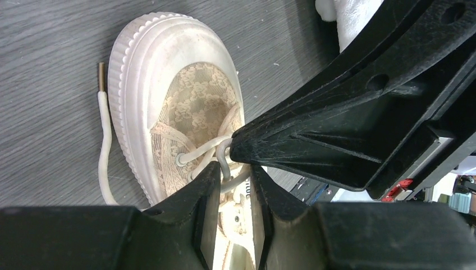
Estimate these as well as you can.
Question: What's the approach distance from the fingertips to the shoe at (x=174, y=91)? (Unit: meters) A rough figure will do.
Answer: 0.03

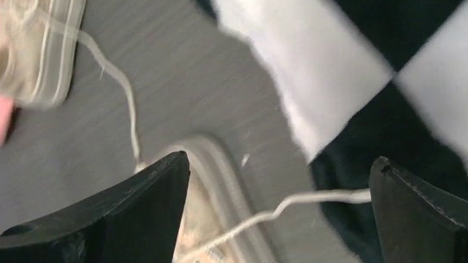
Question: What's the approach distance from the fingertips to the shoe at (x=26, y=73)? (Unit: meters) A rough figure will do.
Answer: 0.25

